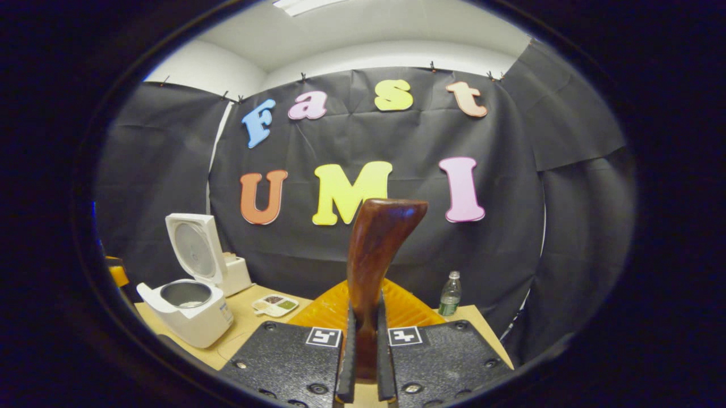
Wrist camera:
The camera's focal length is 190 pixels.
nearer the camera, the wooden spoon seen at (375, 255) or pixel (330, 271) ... The wooden spoon seen at (375, 255)
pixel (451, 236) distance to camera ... 0.682 m
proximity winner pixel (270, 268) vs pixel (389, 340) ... Pixel (389, 340)
